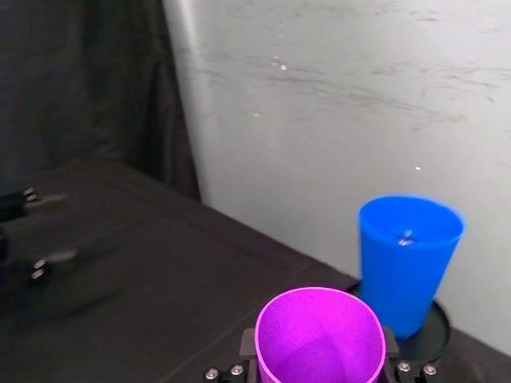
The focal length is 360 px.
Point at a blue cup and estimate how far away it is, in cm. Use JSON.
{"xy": [409, 261], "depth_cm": 20.4}
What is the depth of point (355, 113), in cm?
68.8
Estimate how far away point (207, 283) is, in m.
0.437
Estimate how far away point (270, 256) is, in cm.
48.7
